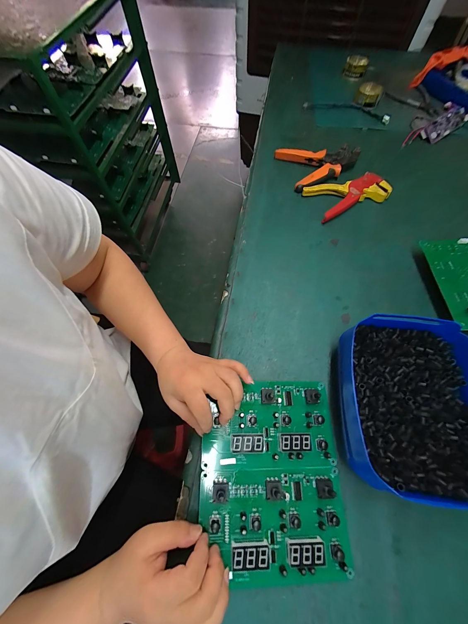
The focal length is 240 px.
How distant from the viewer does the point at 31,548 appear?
0.164m

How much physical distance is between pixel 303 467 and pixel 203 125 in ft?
7.747

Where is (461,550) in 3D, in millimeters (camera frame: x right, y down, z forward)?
(258, 272, 269)

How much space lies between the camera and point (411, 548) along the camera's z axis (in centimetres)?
26.7

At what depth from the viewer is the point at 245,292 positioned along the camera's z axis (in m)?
0.411

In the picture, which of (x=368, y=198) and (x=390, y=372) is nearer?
(x=390, y=372)

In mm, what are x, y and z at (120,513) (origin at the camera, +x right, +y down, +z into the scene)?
(-159, 281, 331)

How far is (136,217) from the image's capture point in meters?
1.086

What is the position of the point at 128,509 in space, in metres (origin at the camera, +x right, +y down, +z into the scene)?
(-0.151, 0.281, 0.338)

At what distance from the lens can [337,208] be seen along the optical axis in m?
0.455

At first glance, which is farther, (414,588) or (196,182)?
(196,182)

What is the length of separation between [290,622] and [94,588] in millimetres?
199

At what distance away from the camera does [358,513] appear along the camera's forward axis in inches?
11.06

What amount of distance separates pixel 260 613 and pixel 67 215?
448 millimetres

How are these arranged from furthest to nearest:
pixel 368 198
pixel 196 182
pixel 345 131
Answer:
1. pixel 196 182
2. pixel 345 131
3. pixel 368 198

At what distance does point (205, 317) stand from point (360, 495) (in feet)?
3.083

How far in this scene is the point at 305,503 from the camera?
0.892 feet

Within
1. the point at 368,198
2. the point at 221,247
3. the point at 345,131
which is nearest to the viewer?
the point at 368,198

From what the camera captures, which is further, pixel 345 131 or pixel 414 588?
pixel 345 131

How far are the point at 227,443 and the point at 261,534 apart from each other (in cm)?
9.4

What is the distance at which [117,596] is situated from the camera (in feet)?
0.702

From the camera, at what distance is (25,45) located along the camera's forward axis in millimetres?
604

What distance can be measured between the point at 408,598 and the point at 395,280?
1.355ft
